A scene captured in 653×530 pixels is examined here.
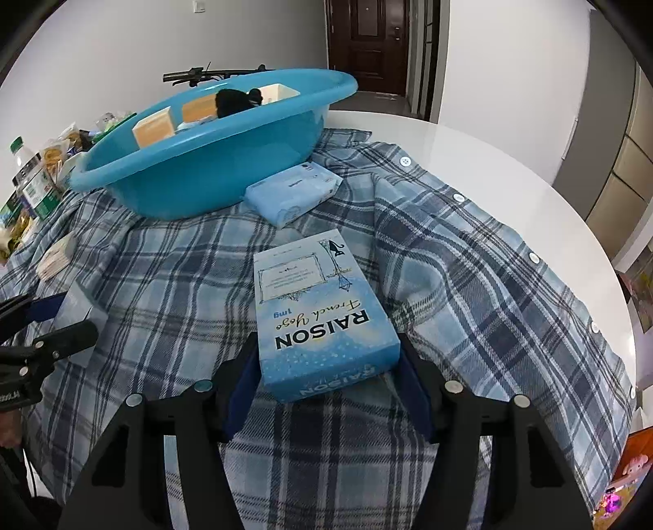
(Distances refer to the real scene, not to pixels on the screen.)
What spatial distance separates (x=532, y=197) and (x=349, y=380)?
0.340m

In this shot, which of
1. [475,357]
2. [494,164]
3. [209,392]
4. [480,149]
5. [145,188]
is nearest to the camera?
[209,392]

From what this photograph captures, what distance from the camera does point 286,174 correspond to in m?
0.208

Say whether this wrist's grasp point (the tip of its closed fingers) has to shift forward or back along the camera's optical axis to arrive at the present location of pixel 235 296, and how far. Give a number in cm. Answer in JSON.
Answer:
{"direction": "forward", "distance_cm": 2.8}

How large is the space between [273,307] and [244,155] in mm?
122

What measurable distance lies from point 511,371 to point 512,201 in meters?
0.221

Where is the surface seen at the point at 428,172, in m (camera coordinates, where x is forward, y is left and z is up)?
(0.253, -0.118, 0.114)

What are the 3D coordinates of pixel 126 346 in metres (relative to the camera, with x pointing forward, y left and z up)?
(0.138, 0.149, -0.055)

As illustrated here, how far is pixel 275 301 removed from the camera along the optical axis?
0.121m

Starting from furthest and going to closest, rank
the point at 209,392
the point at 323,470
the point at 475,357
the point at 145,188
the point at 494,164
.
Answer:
the point at 494,164, the point at 145,188, the point at 475,357, the point at 323,470, the point at 209,392

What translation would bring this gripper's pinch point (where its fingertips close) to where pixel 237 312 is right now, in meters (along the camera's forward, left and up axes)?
(0.021, 0.056, 0.011)

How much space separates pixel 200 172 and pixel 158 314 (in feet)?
0.360

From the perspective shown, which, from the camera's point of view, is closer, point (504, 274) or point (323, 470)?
point (323, 470)

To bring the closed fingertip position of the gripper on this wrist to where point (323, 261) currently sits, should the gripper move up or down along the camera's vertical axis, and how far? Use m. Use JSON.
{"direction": "up", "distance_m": 0.042}

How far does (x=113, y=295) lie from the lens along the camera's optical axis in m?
0.169

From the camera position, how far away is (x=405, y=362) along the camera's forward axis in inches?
3.50

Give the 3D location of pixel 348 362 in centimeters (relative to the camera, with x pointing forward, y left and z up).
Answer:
(9.1, -0.9, -3.4)

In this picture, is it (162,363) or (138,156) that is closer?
(138,156)

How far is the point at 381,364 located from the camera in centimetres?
9.6

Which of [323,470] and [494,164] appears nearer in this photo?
[323,470]

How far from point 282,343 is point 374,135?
342mm

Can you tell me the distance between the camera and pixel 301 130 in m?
0.191

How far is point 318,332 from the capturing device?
10.4 cm

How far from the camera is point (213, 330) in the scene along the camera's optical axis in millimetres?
147

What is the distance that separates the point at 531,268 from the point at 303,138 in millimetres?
237

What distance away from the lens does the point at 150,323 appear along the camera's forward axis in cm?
15.0

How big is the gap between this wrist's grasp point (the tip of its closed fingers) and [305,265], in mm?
43
